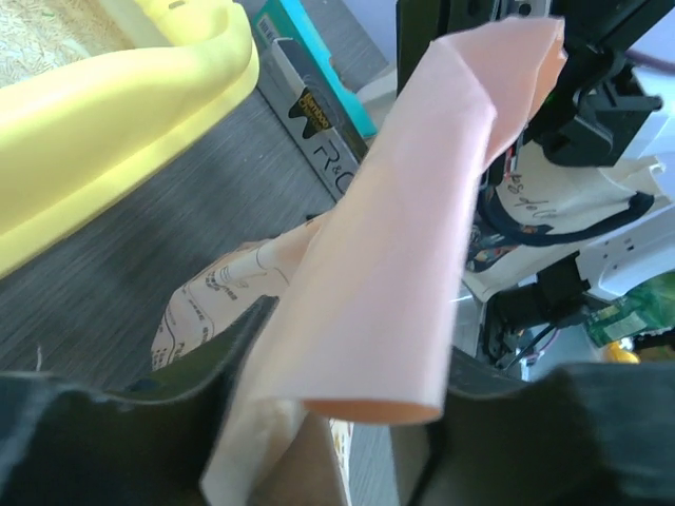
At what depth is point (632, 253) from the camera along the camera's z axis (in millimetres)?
474

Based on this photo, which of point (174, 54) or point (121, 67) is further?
point (174, 54)

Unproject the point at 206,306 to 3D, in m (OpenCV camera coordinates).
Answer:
(-0.077, 0.030, 0.241)

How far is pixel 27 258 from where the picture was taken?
0.558ft

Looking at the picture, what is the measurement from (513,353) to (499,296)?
0.277 feet

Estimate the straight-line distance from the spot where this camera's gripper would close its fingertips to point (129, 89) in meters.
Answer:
0.12

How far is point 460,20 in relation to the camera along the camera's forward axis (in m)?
0.20

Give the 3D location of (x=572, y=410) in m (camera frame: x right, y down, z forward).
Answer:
(0.019, 0.012, 0.033)

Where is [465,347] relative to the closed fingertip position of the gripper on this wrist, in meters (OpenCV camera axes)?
(0.169, 0.102, 0.388)

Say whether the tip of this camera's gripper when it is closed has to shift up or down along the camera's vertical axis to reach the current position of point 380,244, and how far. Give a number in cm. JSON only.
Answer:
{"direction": "up", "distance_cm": 2.0}

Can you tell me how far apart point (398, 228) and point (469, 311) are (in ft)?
1.75

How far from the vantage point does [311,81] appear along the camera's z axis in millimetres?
427

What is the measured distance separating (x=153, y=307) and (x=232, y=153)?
0.551 ft

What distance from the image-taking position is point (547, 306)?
562 mm

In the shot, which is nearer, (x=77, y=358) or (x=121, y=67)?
(x=121, y=67)

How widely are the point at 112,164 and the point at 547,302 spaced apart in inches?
21.41

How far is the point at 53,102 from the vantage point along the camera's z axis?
0.14 metres

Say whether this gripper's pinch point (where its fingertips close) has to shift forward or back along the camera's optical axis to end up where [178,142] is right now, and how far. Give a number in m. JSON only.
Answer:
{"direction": "forward", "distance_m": 0.093}

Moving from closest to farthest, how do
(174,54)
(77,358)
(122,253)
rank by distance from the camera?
1. (174,54)
2. (77,358)
3. (122,253)

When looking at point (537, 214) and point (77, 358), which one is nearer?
point (77, 358)

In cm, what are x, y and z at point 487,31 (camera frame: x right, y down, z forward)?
(4.5, -6.8, 12.5)

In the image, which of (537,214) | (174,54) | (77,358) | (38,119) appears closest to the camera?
(38,119)

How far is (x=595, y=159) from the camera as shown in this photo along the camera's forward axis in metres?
0.31

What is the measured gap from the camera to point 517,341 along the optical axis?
24.29 inches

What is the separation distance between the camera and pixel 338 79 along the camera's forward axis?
1.530 feet

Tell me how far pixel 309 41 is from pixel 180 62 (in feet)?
0.93

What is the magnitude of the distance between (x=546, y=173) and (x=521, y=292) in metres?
0.24
